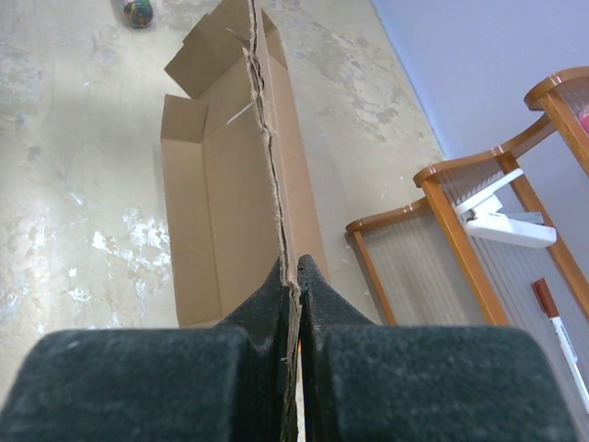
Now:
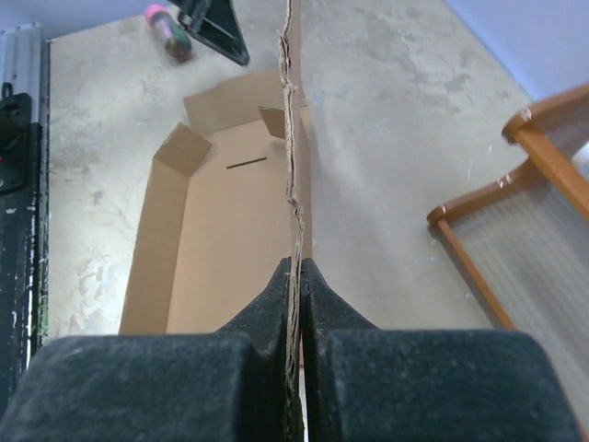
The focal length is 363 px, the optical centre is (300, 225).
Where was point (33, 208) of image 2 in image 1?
out of view
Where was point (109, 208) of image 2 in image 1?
[46, 167]
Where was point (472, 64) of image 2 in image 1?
[400, 102]
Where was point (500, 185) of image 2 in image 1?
[404, 211]
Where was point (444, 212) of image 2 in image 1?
[360, 225]
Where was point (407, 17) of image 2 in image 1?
[356, 43]
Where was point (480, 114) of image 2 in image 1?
[399, 146]
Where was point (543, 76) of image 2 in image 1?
[449, 127]
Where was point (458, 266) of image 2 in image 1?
[363, 269]
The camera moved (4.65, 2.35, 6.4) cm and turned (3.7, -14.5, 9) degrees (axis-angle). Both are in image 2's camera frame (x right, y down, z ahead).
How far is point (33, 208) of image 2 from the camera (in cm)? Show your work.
In image 1: out of view, so can't triangulate
Estimated depth ≈ 50.3 cm
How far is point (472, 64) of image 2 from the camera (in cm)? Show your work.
In image 1: (400, 102)
Lens distortion: small
Without the rotation = (400, 102) rotated by (-3.7, 14.5, -9) degrees = (483, 94)
Shift in y = 94 - 64 = 30 px
Pixels from centre = 94 - 225 = -131 px
Depth = (focal length × move down - pixels from centre × move ahead) / shift = (363 × 2.35 - (-131) × 6.4) / 30 = (853.05 - (-838.4)) / 30 = 1691.45 / 30 = 56.4 cm
